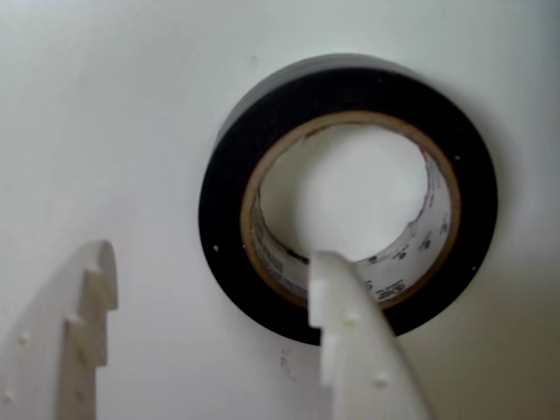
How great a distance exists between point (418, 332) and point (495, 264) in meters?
0.070

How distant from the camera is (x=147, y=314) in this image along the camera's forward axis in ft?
0.510

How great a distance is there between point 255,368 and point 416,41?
0.791 feet

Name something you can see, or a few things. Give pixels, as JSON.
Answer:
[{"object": "single black tape roll", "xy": [350, 97]}]

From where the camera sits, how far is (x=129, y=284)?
5.99 inches

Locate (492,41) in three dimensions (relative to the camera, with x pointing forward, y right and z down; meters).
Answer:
(0.124, 0.131, -0.101)

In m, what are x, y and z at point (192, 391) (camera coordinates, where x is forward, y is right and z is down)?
(0.165, -0.062, 0.140)

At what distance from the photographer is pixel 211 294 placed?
0.501 ft

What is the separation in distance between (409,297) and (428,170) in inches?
3.14

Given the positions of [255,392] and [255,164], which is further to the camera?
[255,392]

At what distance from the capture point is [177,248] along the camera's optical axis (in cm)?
14.8

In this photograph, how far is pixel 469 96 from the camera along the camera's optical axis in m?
0.129

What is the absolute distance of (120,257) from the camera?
5.88 inches

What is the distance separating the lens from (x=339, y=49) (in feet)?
0.415

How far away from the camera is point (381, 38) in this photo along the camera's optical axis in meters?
0.125

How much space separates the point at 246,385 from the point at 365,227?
0.148 meters
